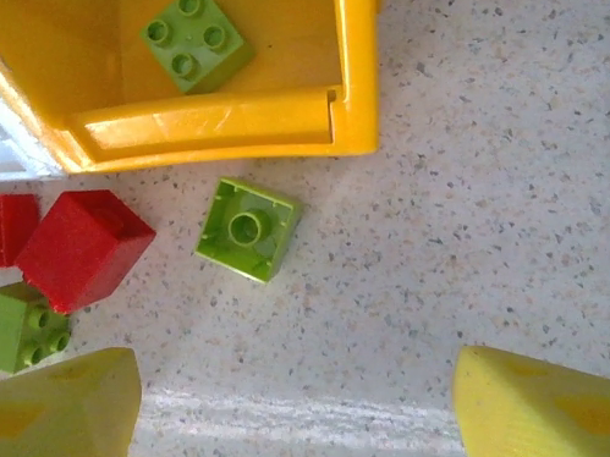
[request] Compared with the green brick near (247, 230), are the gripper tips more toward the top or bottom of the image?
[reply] The gripper tips are nearer the bottom of the image than the green brick near (247, 230).
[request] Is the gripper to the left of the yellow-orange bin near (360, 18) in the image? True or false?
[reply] true
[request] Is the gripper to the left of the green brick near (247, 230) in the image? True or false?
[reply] false
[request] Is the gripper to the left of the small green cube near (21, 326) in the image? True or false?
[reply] false
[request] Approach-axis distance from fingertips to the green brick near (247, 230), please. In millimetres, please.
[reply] Roughly 93 millimetres.
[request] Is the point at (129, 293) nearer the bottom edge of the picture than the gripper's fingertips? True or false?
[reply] False.
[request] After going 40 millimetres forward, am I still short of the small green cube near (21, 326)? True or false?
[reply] true
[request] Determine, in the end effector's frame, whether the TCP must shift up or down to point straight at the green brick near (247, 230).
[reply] In the tool frame, the vertical direction toward the green brick near (247, 230) is down.
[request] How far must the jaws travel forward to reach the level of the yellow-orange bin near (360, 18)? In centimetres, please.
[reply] 6.3 centimetres from the fingertips.
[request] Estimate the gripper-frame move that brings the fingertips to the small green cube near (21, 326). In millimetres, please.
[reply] Shift 110 millimetres to the left, 61 millimetres down and 80 millimetres forward.
